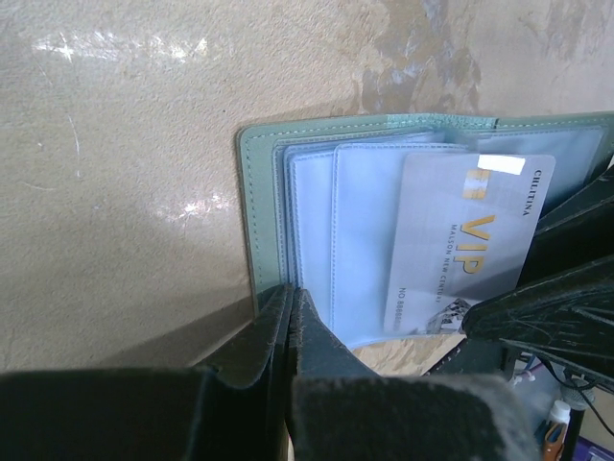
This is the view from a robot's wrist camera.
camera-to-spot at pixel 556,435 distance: 0.652 m
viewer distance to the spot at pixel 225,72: 0.112 m
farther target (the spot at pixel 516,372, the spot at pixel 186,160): the spot at pixel 516,372
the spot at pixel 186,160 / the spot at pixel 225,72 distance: 0.029 m
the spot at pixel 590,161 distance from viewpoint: 0.149 m
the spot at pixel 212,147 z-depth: 0.116 m
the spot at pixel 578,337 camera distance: 0.135 m
